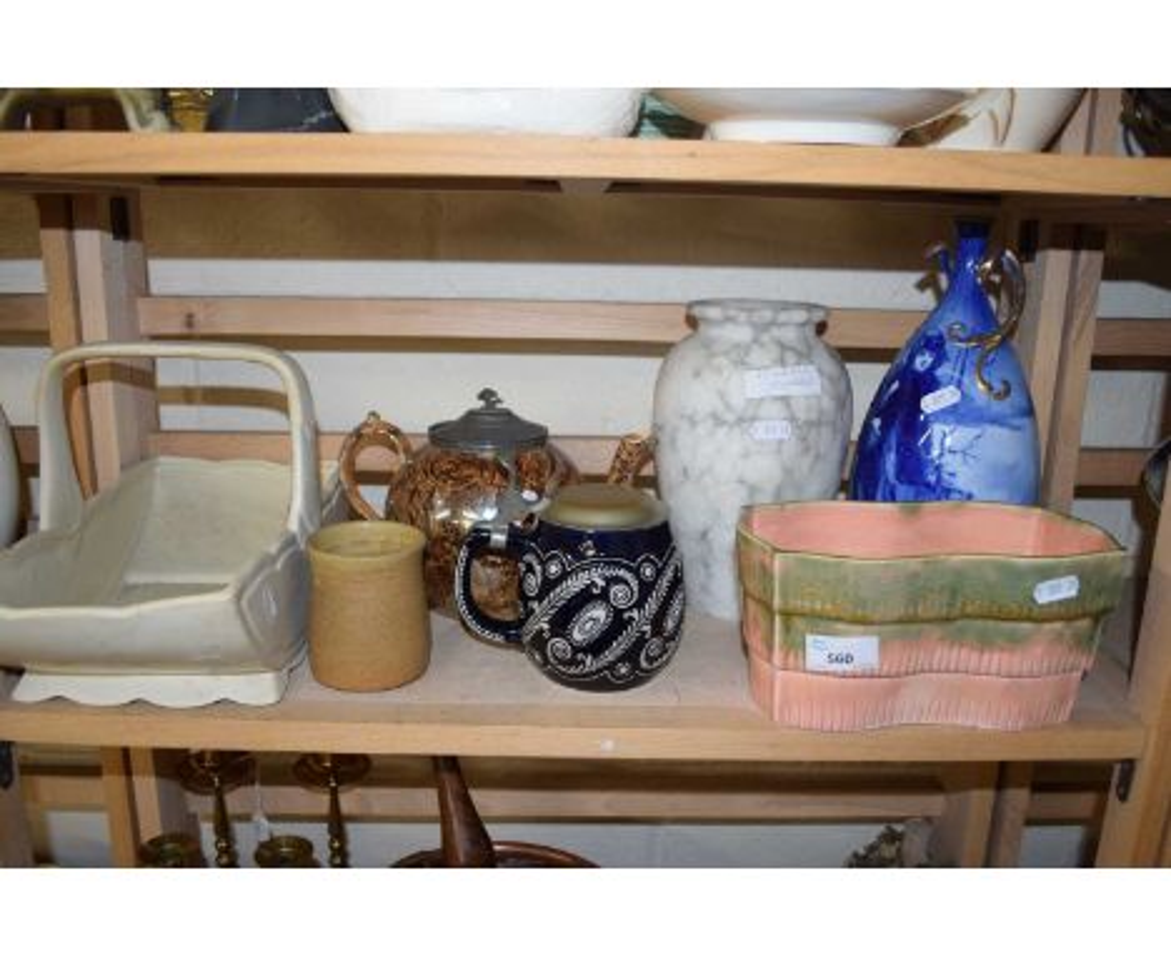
The maximum extent of the jug lid at column 604, row 509 is roughly 8.0 cm.
The object referred to as the beige cylindrical vase at column 369, row 606 is roughly 11.3 cm long.
A ruler laid along the white marble vase at column 744, row 431 would read about 23.1 cm.
Between the brown teapot and the white bowl at column 811, row 113, the one closer to the camera is the white bowl.
The breadth of the white marble vase at column 744, row 431 is about 14.2 cm.
In reality, the beige cylindrical vase at column 369, row 606 is 7.7 cm wide.
The Euclidean distance from the brown teapot at column 471, row 489 to the white bowl at column 811, row 113 measures 35.4 cm.
